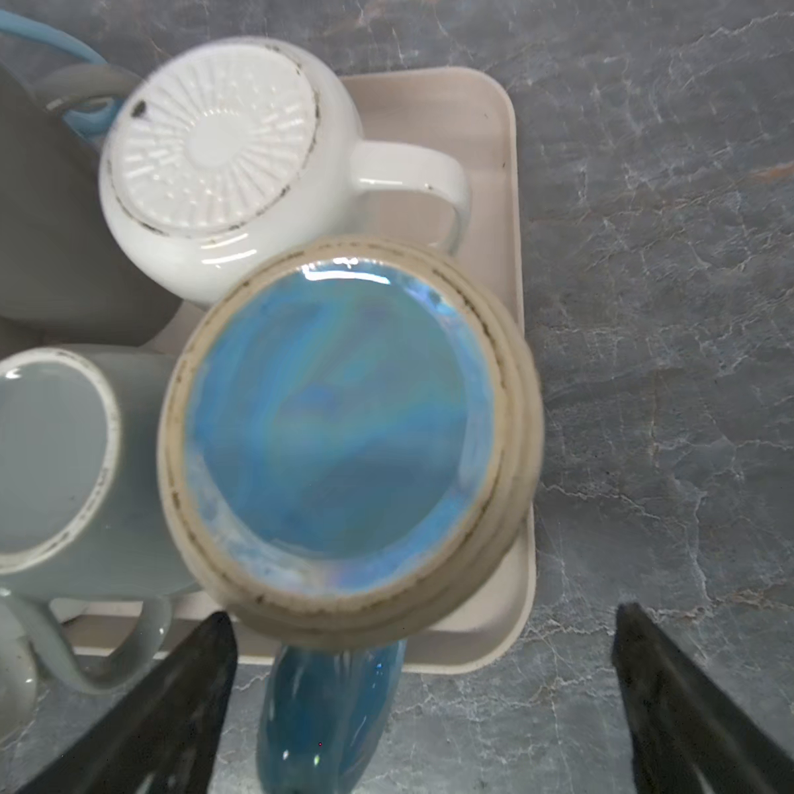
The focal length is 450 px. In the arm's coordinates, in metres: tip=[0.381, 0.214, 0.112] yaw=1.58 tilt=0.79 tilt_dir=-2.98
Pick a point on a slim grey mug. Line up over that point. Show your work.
Slim grey mug: pixel (26, 454)
Where the gripper would land: (417, 637)
Offset right in the image ≈ -0.097 m
Offset up in the image ≈ 0.038 m
Image right, in the arm's axes = (cos(yaw), sin(yaw)) = (cos(1.58), sin(1.58)) = (-0.009, 1.000)
Image up, in the arm's axes = (-sin(yaw), cos(yaw)) = (-1.000, -0.009)
Move = offset right · image right + offset up · image up = -0.097 · (-0.009, 1.000) + 0.038 · (-1.000, -0.009) = (-0.037, -0.097) m
Goal = tip + move = (0.381, 0.214) + (-0.037, -0.097) = (0.344, 0.117) m
Length of the move = √((-0.037)² + (-0.097)²) = 0.104 m
Already lined up (within 0.02 m)? 0.104 ≥ 0.02, so no
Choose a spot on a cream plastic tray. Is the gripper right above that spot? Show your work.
Cream plastic tray: pixel (495, 138)
Where the gripper would land: (417, 637)
Offset right in the image ≈ 0.029 m
Offset up in the image ≈ 0.205 m
Image right, in the arm's axes = (cos(yaw), sin(yaw)) = (cos(1.58), sin(1.58)) = (-0.009, 1.000)
Image up, in the arm's axes = (-sin(yaw), cos(yaw)) = (-1.000, -0.009)
Move = offset right · image right + offset up · image up = 0.029 · (-0.009, 1.000) + 0.205 · (-1.000, -0.009) = (-0.205, 0.027) m
Goal = tip + move = (0.381, 0.214) + (-0.205, 0.027) = (0.176, 0.241) m
Length of the move = √((-0.205)² + 0.027²) = 0.207 m
Lined up (within 0.02 m)? 0.207 ≥ 0.02, so no
